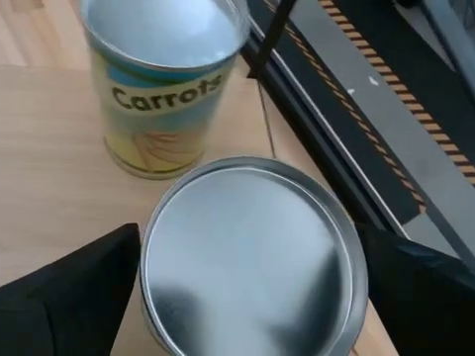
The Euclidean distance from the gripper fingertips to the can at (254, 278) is 2 cm.
